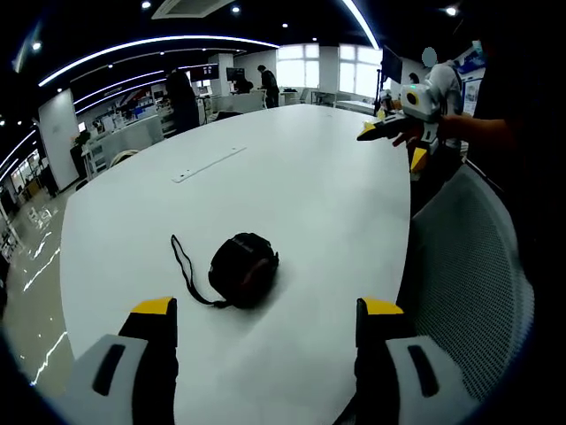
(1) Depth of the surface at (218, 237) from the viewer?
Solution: 31.6 centimetres
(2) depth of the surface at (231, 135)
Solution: 80.0 centimetres
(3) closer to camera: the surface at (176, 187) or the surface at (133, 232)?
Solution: the surface at (133, 232)
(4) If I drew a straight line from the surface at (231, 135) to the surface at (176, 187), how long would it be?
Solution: 45.6 centimetres
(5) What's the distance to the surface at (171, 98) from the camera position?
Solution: 200.0 centimetres
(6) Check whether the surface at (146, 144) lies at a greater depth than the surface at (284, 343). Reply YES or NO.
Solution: YES
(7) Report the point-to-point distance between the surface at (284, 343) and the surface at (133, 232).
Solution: 36.9 centimetres
